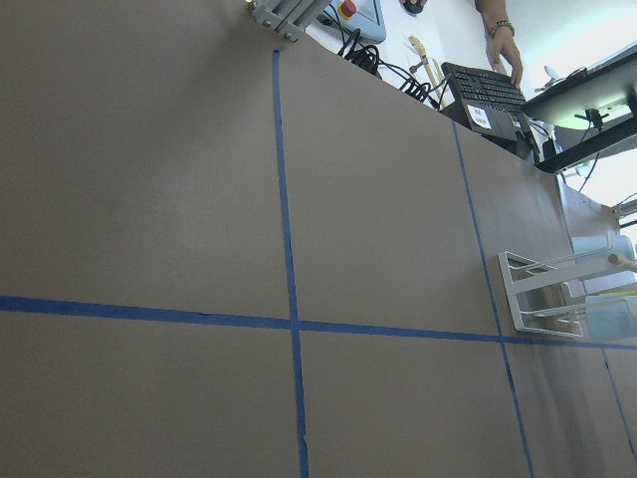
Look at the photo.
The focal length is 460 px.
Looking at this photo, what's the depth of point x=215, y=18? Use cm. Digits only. 52.7
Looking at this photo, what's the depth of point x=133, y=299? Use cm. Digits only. 36.1
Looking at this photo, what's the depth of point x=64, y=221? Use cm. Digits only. 34.7
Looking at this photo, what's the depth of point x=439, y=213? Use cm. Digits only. 70.4
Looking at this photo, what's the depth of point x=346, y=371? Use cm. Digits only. 47.8
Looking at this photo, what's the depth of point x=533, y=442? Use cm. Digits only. 66.2
